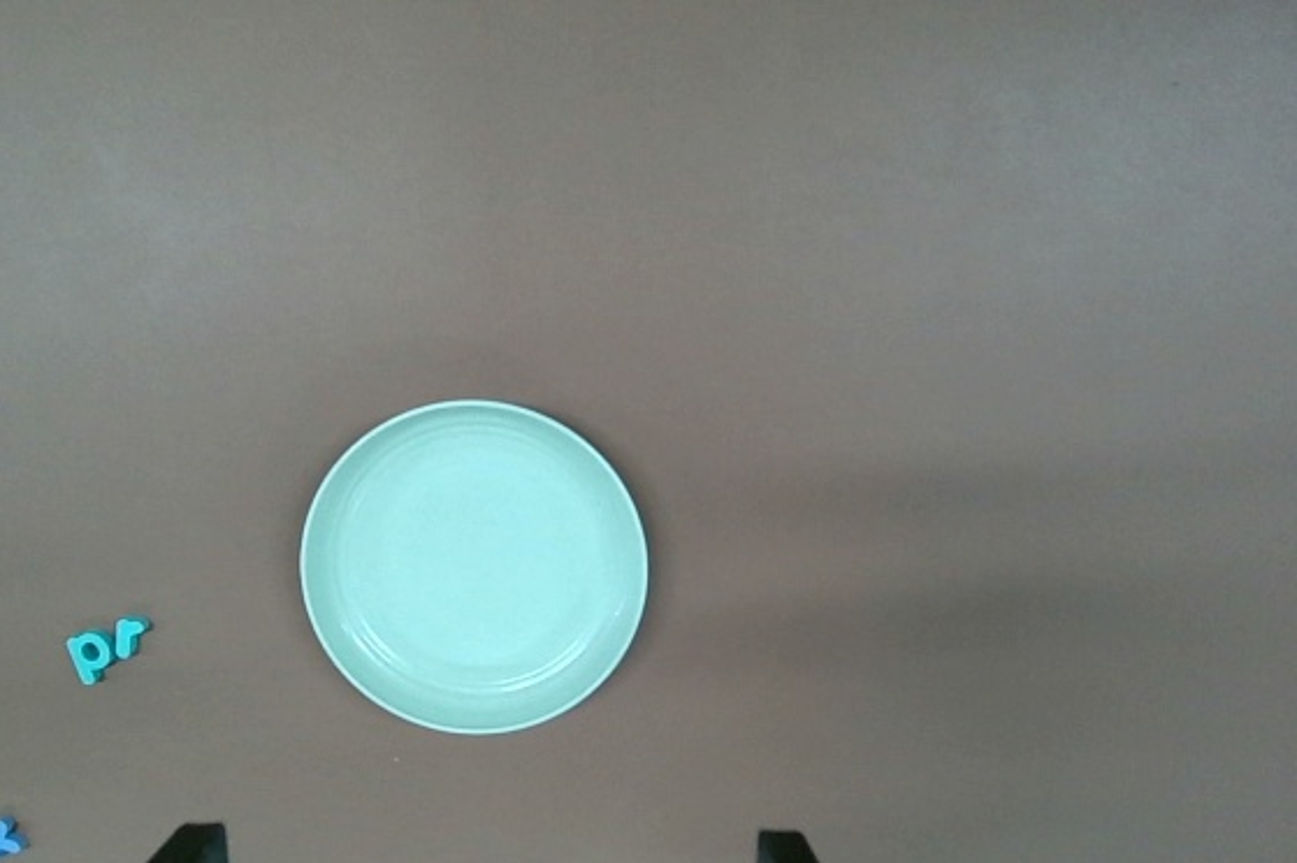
- the blue plate seen at (474, 548) span across: 198 mm
